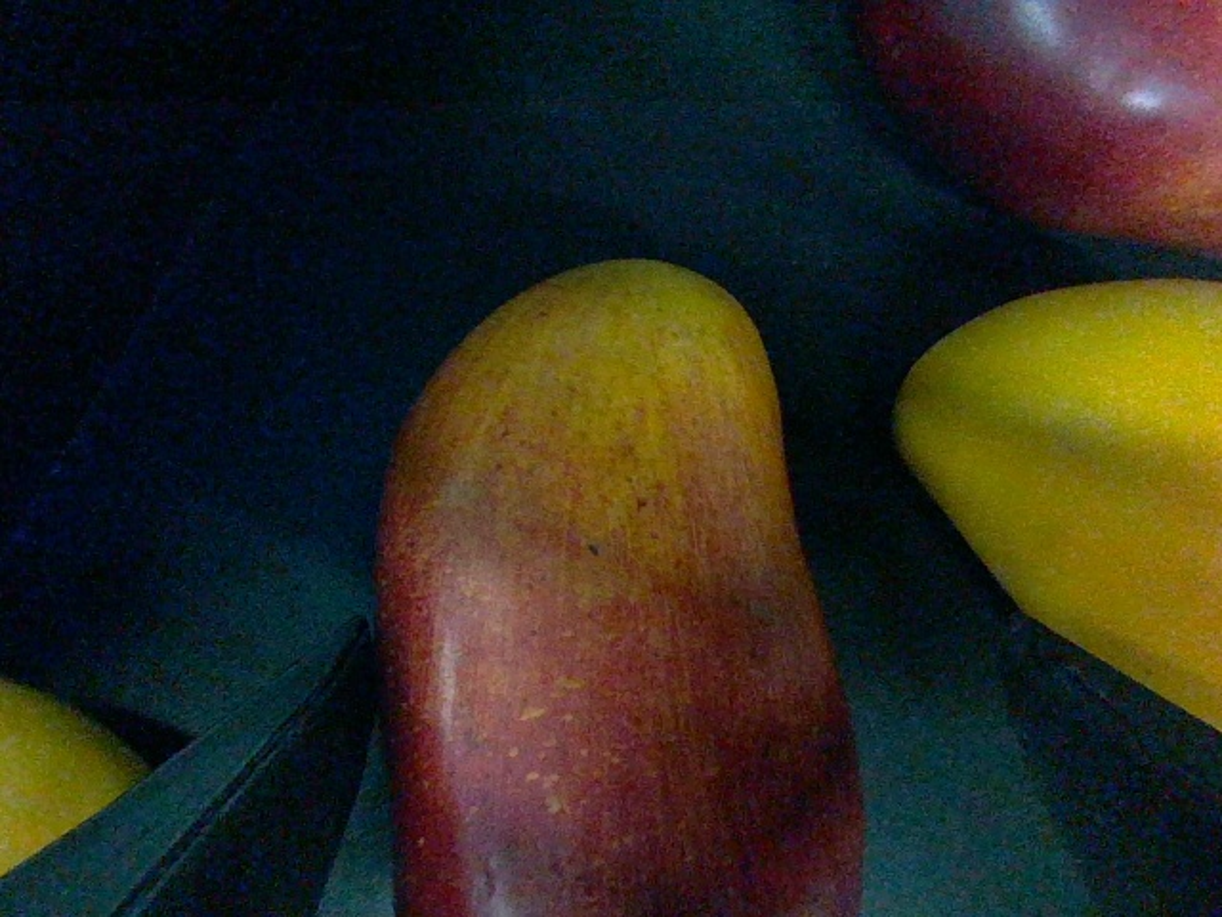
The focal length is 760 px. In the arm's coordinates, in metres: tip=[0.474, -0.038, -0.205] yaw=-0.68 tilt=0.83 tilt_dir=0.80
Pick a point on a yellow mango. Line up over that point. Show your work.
Yellow mango: at (1070, 461)
Going straight down, the gripper lands at: (671, 638)
Error right in the picture ≈ 0.052 m
Error up in the picture ≈ 0.023 m
Picture right, in the arm's axes = (cos(yaw), sin(yaw)) = (cos(-0.68), sin(-0.68)) = (0.778, -0.629)
Picture up, in the arm's axes = (-sin(yaw), cos(yaw)) = (0.629, 0.778)
Move = error right × picture right + error up × picture up = 0.052 × (0.778, -0.629) + 0.023 × (0.629, 0.778) = (0.055, -0.015) m
Target = tip + move = (0.474, -0.038) + (0.055, -0.015) = (0.529, -0.053) m
Length of the move = √(0.055² + (-0.015)²) = 0.057 m
Lined up before the move (within 0.02 m)? 0.057 ≥ 0.02, so no
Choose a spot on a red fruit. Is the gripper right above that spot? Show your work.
Red fruit: at (1070, 98)
Going straight down, the gripper lands at: (671, 638)
Error right in the picture ≈ 0.056 m
Error up in the picture ≈ 0.077 m
Picture right, in the arm's axes = (cos(yaw), sin(yaw)) = (cos(-0.68), sin(-0.68)) = (0.778, -0.629)
Picture up, in the arm's axes = (-sin(yaw), cos(yaw)) = (0.629, 0.778)
Move = error right × picture right + error up × picture up = 0.056 × (0.778, -0.629) + 0.077 × (0.629, 0.778) = (0.092, 0.025) m
Target = tip + move = (0.474, -0.038) + (0.092, 0.025) = (0.566, -0.013) m
Length of the move = √(0.092² + 0.025²) = 0.095 m
Lined up (within 0.02 m)? 0.095 ≥ 0.02, so no
